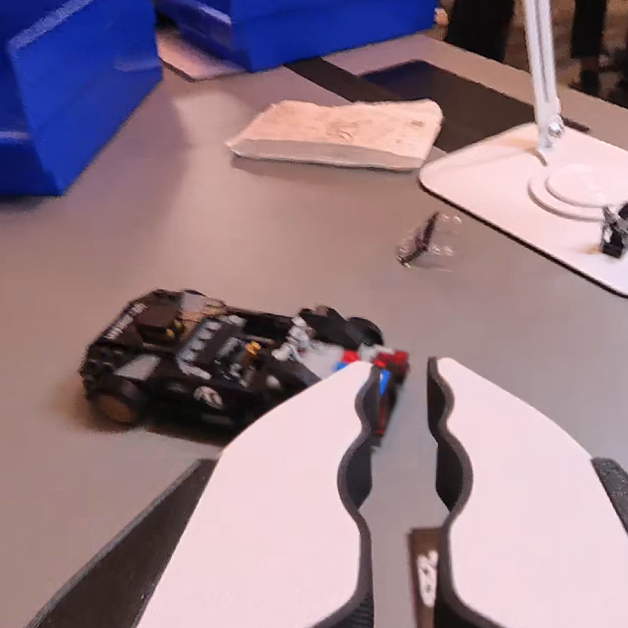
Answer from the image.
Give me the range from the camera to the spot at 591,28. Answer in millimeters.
2289
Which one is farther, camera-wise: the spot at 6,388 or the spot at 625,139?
spot at 625,139
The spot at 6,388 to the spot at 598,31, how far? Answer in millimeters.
2604
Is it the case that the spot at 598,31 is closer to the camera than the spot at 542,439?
no
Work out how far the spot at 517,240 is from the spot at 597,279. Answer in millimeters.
66
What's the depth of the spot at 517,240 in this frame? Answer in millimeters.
383
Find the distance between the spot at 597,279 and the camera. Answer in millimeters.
334
